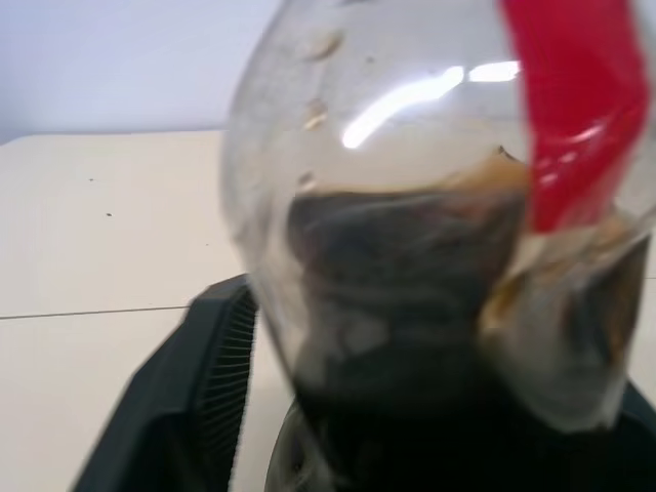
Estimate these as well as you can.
i need the depth for point x=224, y=286
Estimated at 0.08 meters.
More than 0.2 meters between the camera and point x=210, y=293? (Y/N)
N.
